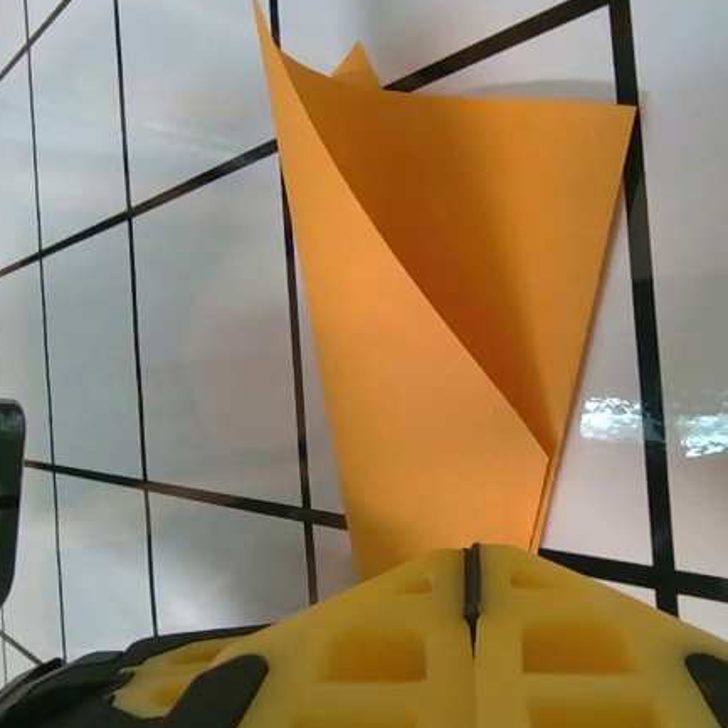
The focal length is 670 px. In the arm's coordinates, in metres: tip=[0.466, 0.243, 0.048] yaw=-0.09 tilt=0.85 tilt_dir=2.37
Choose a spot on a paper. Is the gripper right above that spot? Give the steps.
Paper: pixel (453, 216)
Where the gripper would land: (599, 535)
Offset right in the picture ≈ -0.025 m
Offset up in the picture ≈ 0.060 m
Picture right, in the arm's axes = (cos(yaw), sin(yaw)) = (cos(-0.09), sin(-0.09)) = (0.996, -0.090)
Picture up, in the arm's axes = (-sin(yaw), cos(yaw)) = (0.090, 0.996)
Move = offset right × picture right + offset up × picture up = -0.025 × (0.996, -0.090) + 0.060 × (0.090, 0.996) = (-0.020, 0.062) m
Target = tip + move = (0.466, 0.243) + (-0.020, 0.062) = (0.446, 0.305) m
Distance to move = √((-0.020)² + 0.062²) = 0.065 m
Lined up (within 0.02 m)? 0.065 ≥ 0.02, so no
